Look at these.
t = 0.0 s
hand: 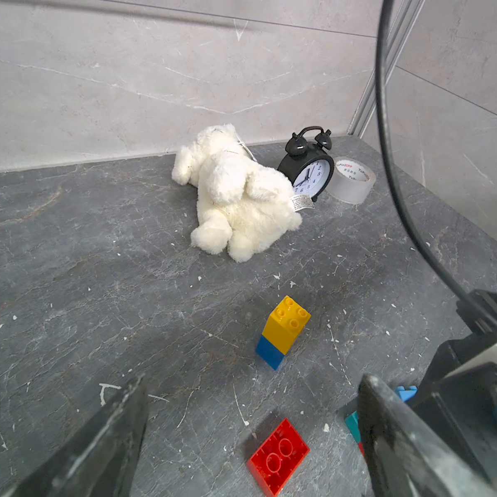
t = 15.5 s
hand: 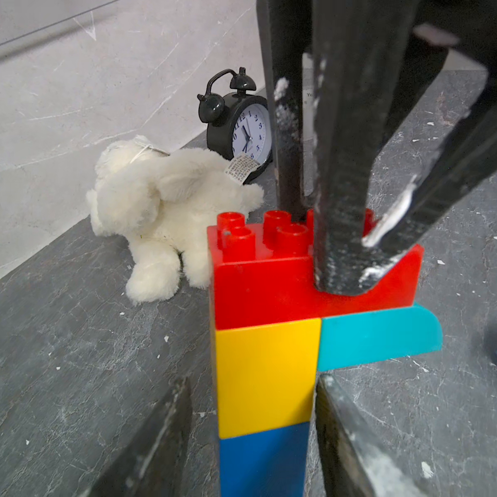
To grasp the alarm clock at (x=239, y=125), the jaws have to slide left.
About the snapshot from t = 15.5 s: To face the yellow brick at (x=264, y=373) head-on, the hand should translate 0.3 cm right and 1.9 cm up.
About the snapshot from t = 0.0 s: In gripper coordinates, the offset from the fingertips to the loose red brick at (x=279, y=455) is 2.5 cm right, 19.0 cm down and 7.8 cm forward.
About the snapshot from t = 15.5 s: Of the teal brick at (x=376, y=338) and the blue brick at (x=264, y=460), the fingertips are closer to the blue brick.
